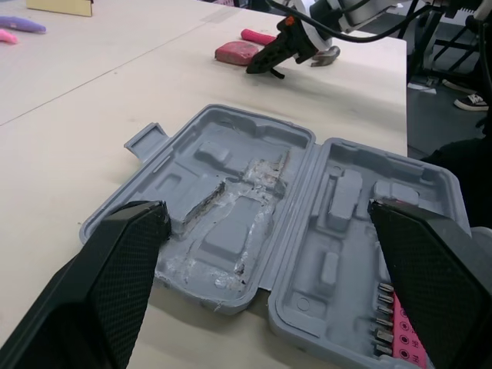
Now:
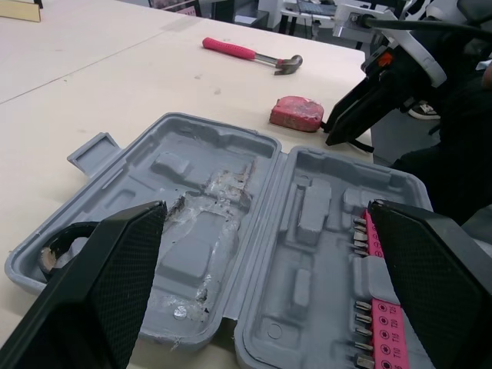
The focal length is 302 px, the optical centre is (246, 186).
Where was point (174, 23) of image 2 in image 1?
[214, 14]
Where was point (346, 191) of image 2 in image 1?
[377, 182]
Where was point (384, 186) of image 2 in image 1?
[416, 179]
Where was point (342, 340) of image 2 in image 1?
[365, 317]
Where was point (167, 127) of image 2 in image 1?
[209, 117]
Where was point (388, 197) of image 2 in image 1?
[418, 190]
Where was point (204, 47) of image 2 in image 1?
[242, 38]
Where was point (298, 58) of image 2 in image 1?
[336, 49]
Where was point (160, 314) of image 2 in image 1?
[203, 282]
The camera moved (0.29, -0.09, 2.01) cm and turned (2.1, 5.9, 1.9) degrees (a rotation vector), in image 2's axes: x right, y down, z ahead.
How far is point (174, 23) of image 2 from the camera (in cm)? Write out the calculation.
Same point in image 1: (214, 14)
Lens distortion: small
Corrected for the turn = (214, 14) rotated by (-2.1, -5.9, -1.9) degrees = (178, 27)
Disparity in x = 178 − 174 = 4 px, too small to triangulate
Depth ≈ 65.8 cm
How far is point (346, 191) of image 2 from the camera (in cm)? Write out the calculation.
Same point in image 1: (377, 182)
Lens distortion: small
Corrected for the turn = (377, 182) rotated by (-2.1, -5.9, -1.9) degrees = (341, 189)
Disparity in x = 341 − 346 = -5 px, too small to triangulate
Depth ≈ 24.5 cm
